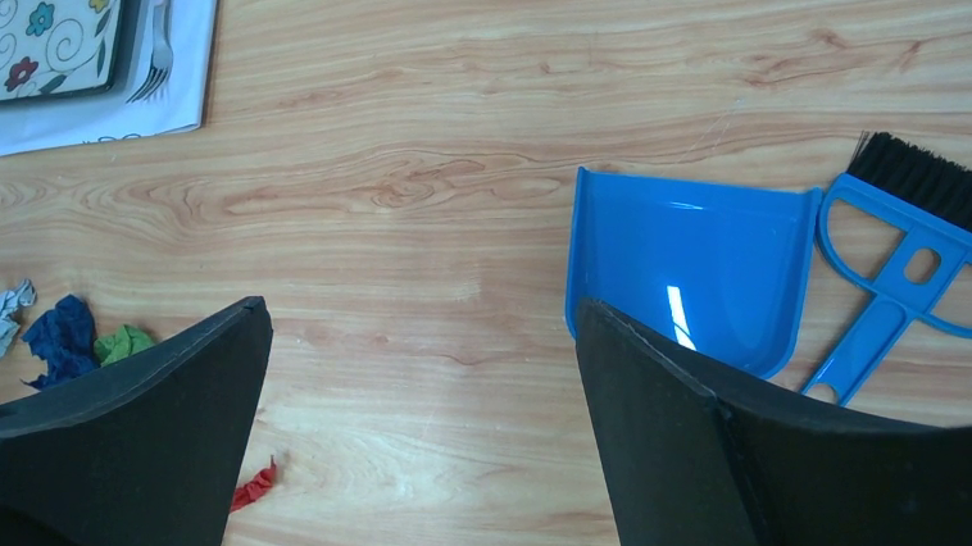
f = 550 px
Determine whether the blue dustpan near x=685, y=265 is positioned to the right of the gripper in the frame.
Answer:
Yes
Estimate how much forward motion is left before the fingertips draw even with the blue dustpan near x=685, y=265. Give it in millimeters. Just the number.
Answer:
110
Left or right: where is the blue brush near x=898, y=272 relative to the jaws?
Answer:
right
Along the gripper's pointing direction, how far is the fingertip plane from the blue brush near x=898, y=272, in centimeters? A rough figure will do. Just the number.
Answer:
9
